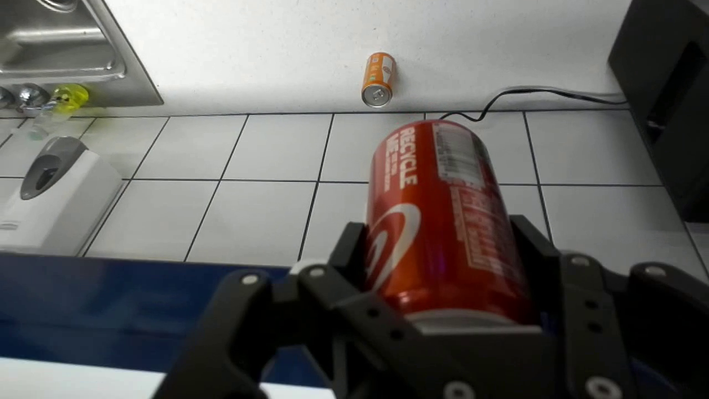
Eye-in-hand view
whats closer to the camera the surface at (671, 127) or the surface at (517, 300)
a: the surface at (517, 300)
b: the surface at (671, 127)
a
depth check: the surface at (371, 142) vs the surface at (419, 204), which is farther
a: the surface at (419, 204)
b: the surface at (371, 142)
b
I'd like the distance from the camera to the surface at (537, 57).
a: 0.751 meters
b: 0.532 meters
a
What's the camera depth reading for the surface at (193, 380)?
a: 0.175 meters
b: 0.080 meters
b
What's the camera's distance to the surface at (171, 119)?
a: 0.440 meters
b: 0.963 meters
b
